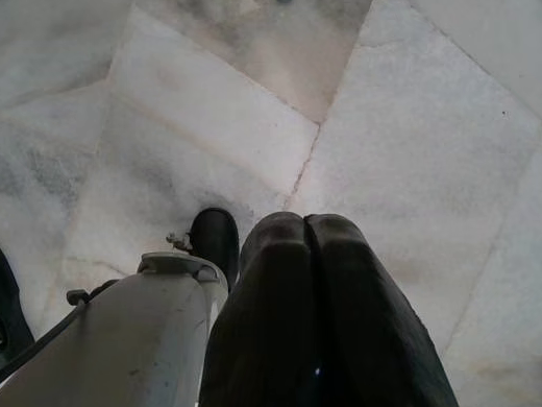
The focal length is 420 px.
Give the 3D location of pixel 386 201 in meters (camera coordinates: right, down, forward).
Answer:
(0.176, -0.002, 0.644)

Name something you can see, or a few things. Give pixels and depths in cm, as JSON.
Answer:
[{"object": "marble floor", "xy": [444, 162], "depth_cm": 64.5}]

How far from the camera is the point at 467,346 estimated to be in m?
0.68

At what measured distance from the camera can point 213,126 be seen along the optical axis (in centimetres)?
61.7

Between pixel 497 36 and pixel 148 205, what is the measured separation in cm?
58.3

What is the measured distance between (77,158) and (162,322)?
0.48m

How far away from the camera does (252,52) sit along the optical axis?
0.61 metres

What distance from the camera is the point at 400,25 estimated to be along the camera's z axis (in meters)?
0.62

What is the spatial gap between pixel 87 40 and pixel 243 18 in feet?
0.73

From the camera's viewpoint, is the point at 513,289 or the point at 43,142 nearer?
the point at 43,142

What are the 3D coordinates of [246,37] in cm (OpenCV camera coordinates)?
(-3.6, -24.1, 61.0)

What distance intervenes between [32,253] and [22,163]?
130 mm

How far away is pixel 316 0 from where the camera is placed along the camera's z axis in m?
0.61

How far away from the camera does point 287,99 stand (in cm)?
62.0

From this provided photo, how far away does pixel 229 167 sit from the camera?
2.042 feet

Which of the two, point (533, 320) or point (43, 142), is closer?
point (43, 142)

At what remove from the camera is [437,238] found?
2.150 feet
